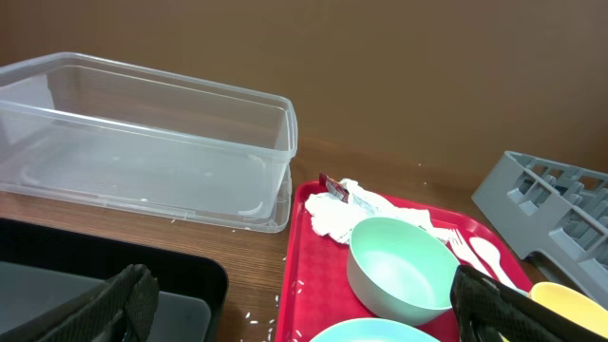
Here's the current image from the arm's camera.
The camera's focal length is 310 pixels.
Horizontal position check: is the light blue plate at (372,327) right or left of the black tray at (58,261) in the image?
right
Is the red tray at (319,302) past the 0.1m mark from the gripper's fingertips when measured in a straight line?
yep
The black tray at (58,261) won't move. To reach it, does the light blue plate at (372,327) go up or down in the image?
up
